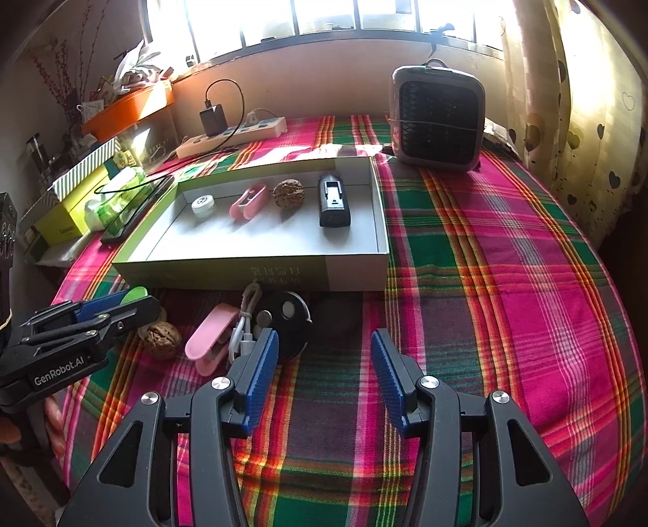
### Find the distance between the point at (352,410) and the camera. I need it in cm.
12.1 cm.

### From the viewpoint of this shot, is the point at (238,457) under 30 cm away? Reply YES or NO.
YES.

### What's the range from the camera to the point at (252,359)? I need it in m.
0.092 m.

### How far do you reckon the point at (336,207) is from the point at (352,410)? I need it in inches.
6.1 in.

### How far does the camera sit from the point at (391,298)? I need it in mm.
165 mm.

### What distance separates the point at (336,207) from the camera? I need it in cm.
20.5 cm.

